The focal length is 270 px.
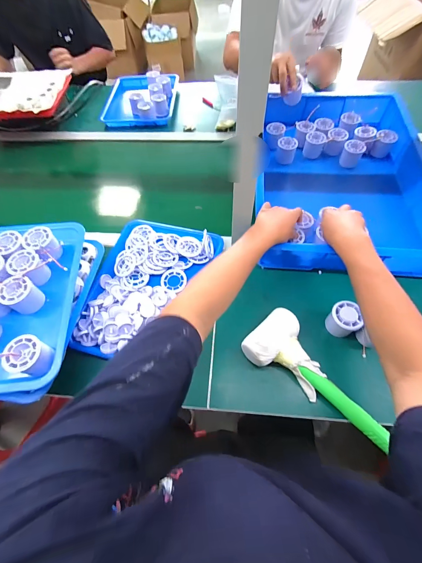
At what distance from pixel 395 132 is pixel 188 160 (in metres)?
1.962

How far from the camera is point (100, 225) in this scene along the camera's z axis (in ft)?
7.729

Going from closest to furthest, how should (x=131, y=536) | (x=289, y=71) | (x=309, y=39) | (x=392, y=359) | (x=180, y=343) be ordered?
(x=131, y=536)
(x=180, y=343)
(x=392, y=359)
(x=289, y=71)
(x=309, y=39)

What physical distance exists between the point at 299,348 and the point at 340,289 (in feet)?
0.755

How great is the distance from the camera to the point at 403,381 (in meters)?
0.338

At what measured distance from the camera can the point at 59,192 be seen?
183.5 cm

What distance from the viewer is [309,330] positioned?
0.687 meters

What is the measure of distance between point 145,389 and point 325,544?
0.199 m

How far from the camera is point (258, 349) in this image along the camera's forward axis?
18.30 inches

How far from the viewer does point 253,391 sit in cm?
49.9

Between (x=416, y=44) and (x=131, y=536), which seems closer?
(x=131, y=536)

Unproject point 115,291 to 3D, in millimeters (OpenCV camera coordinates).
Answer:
(-205, 21, 571)

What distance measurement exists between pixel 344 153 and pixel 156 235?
599mm

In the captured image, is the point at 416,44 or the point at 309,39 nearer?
the point at 309,39

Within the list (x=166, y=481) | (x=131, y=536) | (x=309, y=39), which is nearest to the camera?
(x=131, y=536)

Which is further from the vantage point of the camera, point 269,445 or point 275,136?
point 275,136

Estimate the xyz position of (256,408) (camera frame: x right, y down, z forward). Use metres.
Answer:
(0.084, 0.234, 0.491)

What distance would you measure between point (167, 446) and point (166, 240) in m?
0.467

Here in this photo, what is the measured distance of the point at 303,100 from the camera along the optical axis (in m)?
0.847

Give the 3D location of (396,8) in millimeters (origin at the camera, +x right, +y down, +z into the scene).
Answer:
(897, -1320, 1291)

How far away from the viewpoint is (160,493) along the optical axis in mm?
212

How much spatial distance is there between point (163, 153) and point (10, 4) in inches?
56.29

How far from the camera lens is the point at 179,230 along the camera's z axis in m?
0.679
